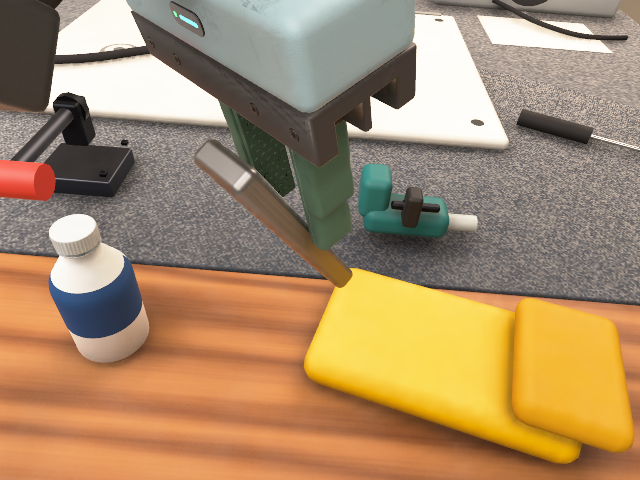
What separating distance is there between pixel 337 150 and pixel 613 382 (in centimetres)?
35.8

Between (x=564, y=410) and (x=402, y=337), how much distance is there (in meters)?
0.140

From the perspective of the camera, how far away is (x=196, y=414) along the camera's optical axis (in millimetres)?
410

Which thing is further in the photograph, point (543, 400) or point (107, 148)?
point (107, 148)

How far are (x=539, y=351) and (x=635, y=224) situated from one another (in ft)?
1.168

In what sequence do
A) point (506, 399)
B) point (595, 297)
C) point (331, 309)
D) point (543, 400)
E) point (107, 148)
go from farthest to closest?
point (107, 148) > point (595, 297) > point (331, 309) > point (506, 399) > point (543, 400)

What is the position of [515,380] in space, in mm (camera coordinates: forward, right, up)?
(392, 161, -115)

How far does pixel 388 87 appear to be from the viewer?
0.521 feet

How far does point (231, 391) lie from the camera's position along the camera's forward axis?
428mm

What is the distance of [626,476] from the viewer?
392 mm

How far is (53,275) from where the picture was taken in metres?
0.387

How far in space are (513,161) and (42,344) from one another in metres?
0.670

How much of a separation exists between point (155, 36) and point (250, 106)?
0.062 metres

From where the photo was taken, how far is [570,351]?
1.326 ft

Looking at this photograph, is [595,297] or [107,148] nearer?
[595,297]

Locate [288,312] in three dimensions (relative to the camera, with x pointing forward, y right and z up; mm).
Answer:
(497, -33, -76)

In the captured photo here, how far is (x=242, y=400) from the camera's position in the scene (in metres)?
0.422

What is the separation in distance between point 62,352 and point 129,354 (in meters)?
0.064

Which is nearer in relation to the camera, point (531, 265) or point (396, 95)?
point (396, 95)

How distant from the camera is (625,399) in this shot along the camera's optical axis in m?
0.375

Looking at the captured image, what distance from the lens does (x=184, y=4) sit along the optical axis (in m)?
0.148

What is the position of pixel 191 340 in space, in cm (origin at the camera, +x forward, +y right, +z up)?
(46.5, -12.5, -9.8)

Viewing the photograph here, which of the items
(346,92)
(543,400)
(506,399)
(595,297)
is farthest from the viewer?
(595,297)
